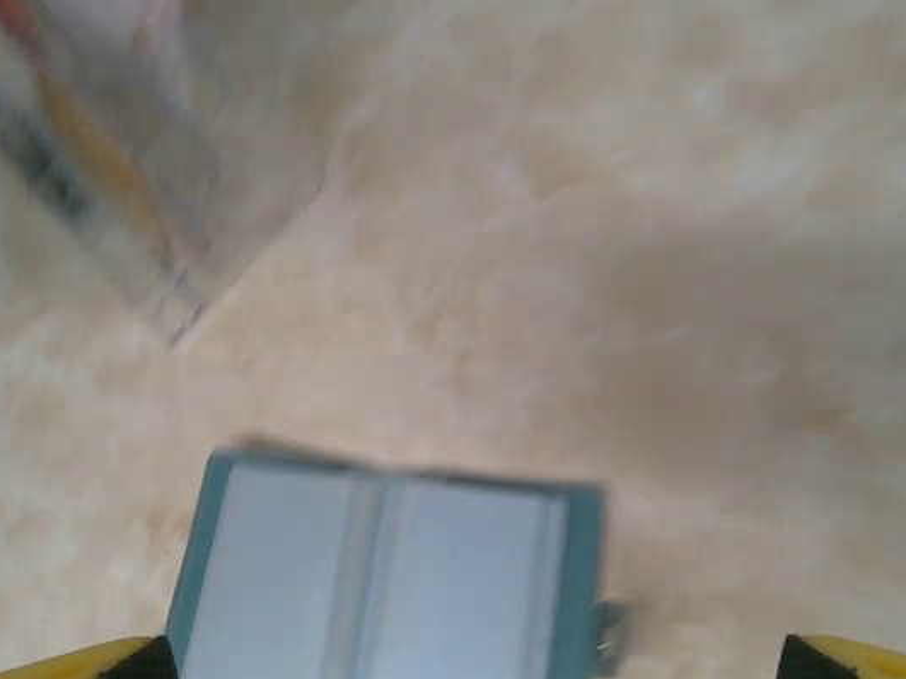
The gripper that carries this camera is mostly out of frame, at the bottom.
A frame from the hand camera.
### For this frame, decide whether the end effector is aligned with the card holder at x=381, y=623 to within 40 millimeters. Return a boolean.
false

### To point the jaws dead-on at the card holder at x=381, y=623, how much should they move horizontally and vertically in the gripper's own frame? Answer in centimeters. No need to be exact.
3 to the left / 10 down

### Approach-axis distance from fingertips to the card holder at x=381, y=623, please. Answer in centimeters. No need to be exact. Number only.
12

